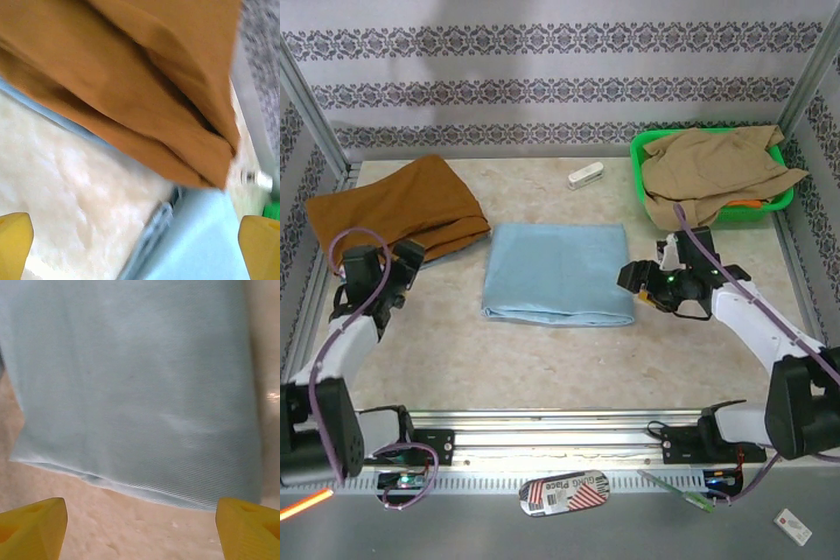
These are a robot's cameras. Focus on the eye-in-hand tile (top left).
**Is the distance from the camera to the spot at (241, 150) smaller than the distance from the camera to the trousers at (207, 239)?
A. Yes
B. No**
B

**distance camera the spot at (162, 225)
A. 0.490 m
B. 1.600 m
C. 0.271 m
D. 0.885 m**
C

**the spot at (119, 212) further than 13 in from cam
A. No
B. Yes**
A

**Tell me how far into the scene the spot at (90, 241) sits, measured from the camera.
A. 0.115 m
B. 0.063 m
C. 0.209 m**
C

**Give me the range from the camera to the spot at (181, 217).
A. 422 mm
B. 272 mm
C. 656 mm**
B

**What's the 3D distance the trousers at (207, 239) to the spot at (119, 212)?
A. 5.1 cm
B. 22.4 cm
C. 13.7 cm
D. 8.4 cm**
C

